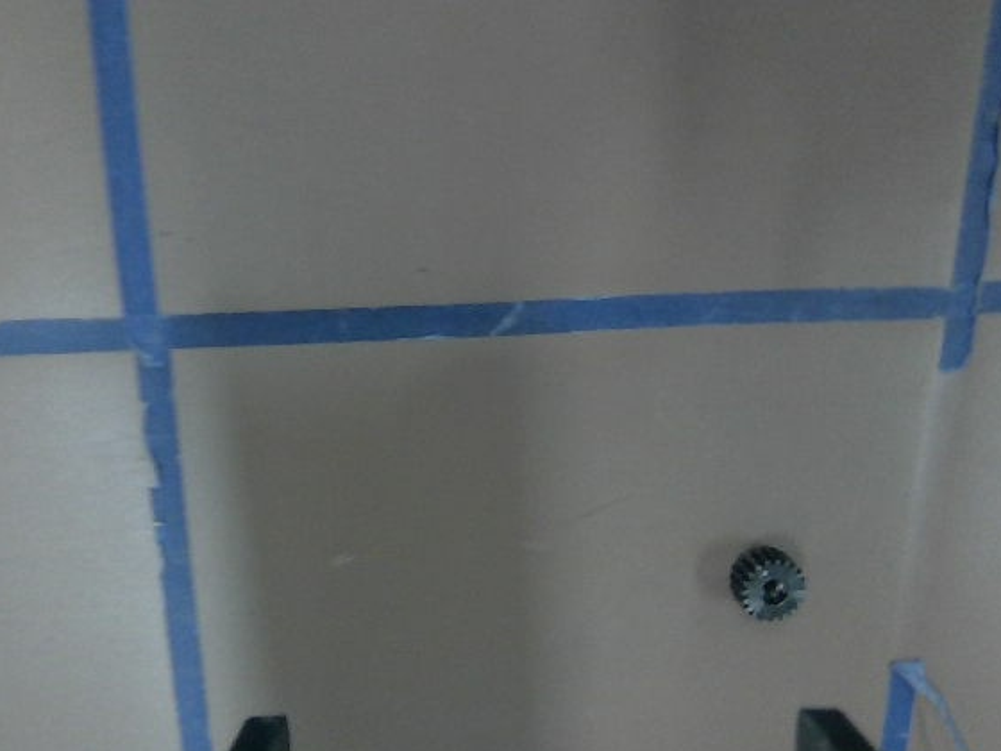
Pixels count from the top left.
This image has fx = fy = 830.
- the small dark bearing gear grasp width (meters): 0.024
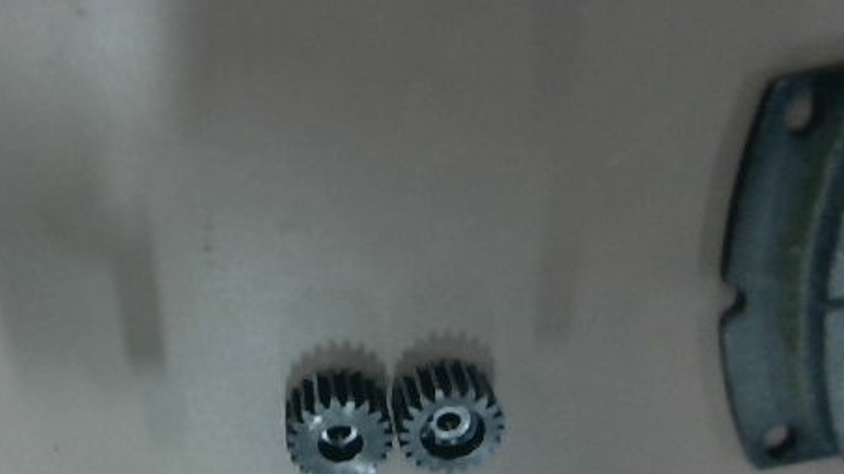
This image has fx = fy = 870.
- the bearing gear near (449, 418) grasp width (meters): 0.021
